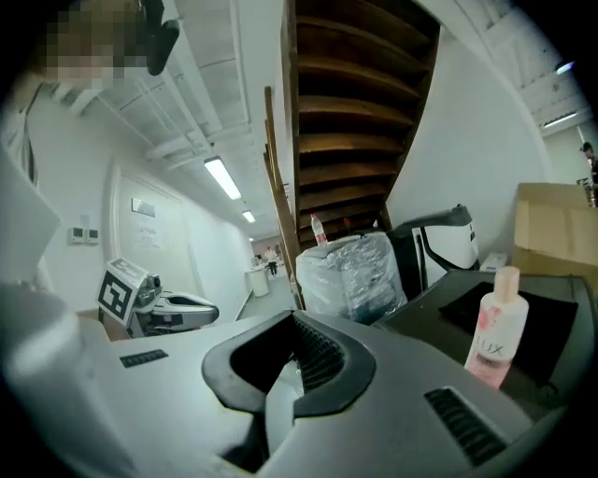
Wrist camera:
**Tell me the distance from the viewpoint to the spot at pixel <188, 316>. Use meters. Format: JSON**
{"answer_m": 0.16}

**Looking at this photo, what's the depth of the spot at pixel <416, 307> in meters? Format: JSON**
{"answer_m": 0.36}

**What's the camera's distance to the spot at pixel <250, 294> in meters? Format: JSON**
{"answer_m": 3.38}

